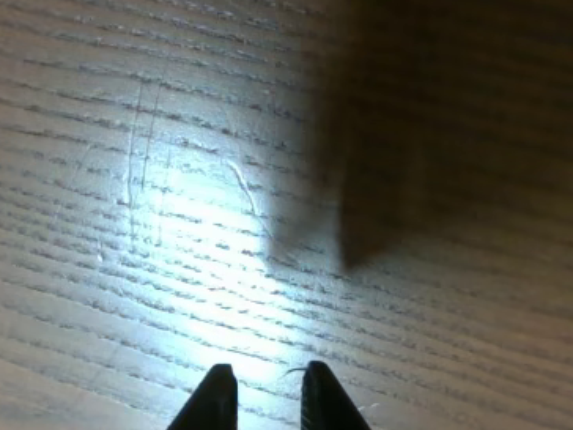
Question: In three-dimensional space, how far apart are point <285, 345> and point <208, 326>, in cm?
Answer: 1.9 centimetres

Question: In three-dimensional space, how far apart are point <430, 232> and point <539, 63>, in cm?
Answer: 3.7 centimetres

Question: In three-dimensional space, how far apart are point <545, 287> and point <115, 232>, in cm?
Answer: 9.3 centimetres

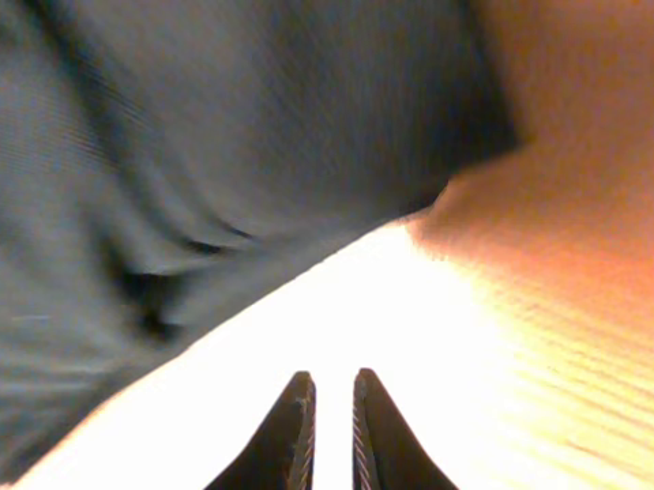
Question: In three-dimensional space, how far apart are point <443, 217> and point <425, 281>, in cm?
Answer: 2.0 centimetres

Question: In three-dimensional space, how far apart are point <491, 94> and point <222, 294>, in cm?
Answer: 10.2 centimetres

Question: In three-dimensional space, how far apart are point <512, 379> and point <496, 271>, in cm?
Answer: 3.6 centimetres

